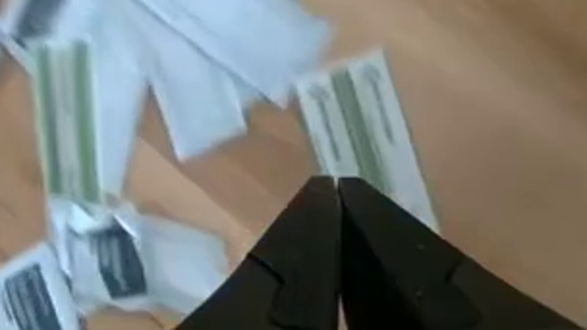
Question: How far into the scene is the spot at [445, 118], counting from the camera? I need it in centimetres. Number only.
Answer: 21.3

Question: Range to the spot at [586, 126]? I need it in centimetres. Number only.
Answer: 19.7

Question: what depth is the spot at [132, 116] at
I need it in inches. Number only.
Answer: 10.1

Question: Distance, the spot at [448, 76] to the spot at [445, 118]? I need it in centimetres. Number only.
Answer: 1.4

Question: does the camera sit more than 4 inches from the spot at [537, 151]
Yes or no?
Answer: Yes.

